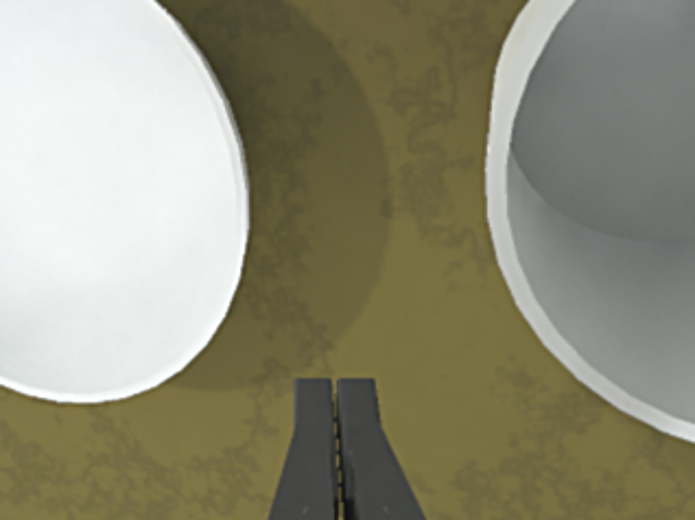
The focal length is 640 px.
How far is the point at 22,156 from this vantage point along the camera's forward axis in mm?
236

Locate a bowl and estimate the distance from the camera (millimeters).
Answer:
(38, 164), 236 millimeters

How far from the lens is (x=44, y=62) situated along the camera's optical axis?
0.220 m

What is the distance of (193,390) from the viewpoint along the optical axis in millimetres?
261

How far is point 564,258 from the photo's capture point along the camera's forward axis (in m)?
0.157

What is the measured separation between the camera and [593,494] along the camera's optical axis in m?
0.237

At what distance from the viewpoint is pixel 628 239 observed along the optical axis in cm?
19.8

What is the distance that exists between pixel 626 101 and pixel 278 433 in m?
0.172

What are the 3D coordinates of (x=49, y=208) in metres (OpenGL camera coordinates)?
(-0.115, 0.020, -0.241)

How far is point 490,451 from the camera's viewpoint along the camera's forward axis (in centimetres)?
24.0

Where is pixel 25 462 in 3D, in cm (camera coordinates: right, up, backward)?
(-15.0, -9.4, -29.7)

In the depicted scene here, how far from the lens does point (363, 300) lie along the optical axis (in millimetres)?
230
